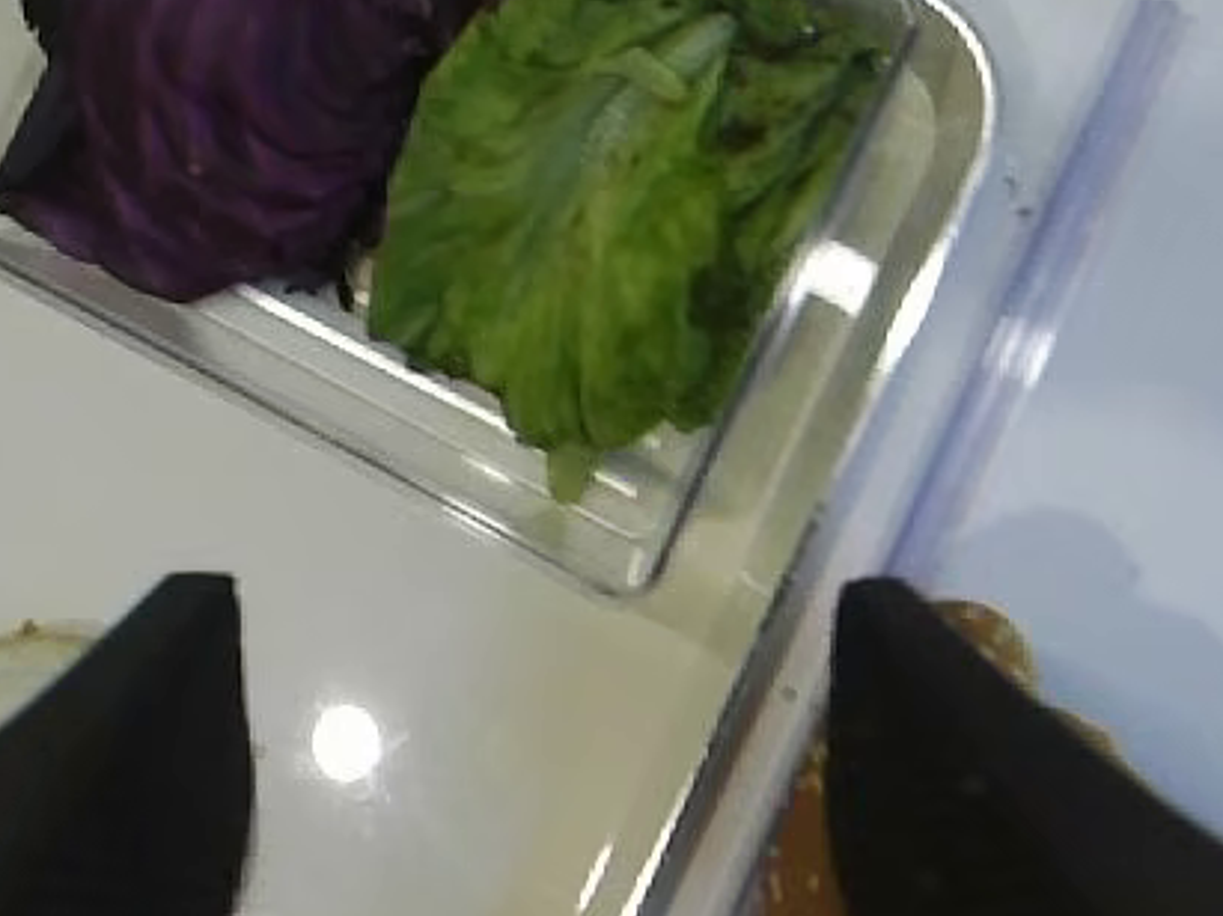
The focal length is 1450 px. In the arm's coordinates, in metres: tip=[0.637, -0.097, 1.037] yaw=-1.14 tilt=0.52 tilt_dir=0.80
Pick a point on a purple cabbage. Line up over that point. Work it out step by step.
Purple cabbage: pixel (245, 13)
Where the gripper would land: (723, 536)
Gap right in the picture ≈ -0.096 m
Gap up in the picture ≈ 0.110 m
Picture right, in the arm's axes = (cos(yaw), sin(yaw)) = (cos(-1.14), sin(-1.14)) = (0.418, -0.909)
Picture up, in the arm's axes = (-sin(yaw), cos(yaw)) = (0.909, 0.418)
Move = gap right × picture right + gap up × picture up = -0.096 × (0.418, -0.909) + 0.110 × (0.909, 0.418) = (0.060, 0.133) m
Target = tip + move = (0.637, -0.097) + (0.060, 0.133) = (0.697, 0.036) m
Distance to move = √(0.060² + 0.133²) = 0.146 m
Lined up before the move (within 0.02 m)? 0.146 ≥ 0.02, so no
